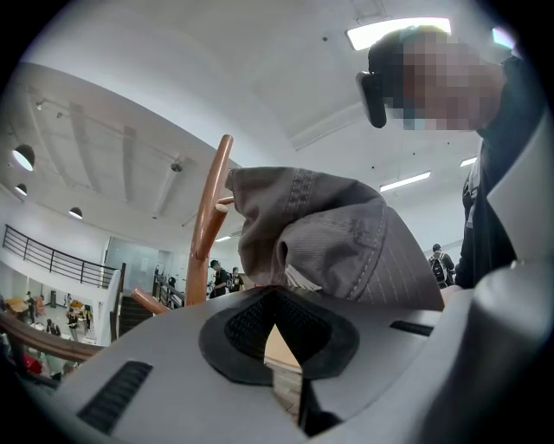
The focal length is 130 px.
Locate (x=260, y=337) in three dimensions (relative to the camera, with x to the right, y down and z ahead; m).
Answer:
(-0.013, 0.087, 0.077)

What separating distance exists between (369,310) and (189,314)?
10.2 cm

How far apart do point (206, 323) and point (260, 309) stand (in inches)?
1.53

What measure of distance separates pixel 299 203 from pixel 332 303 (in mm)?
82

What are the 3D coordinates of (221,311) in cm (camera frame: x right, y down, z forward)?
(-3.2, 5.1, 6.2)

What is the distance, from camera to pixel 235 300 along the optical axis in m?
0.077

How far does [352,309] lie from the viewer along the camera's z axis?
0.061 m

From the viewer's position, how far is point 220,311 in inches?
2.44

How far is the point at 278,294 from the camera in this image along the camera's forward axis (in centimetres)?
9.3

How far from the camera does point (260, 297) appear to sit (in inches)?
3.27

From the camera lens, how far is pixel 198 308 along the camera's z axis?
0.064 meters

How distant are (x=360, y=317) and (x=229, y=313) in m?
0.070

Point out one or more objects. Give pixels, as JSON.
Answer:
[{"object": "coat rack", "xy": [211, 217]}]

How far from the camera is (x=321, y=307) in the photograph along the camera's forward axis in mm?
67

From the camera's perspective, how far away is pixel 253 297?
82mm
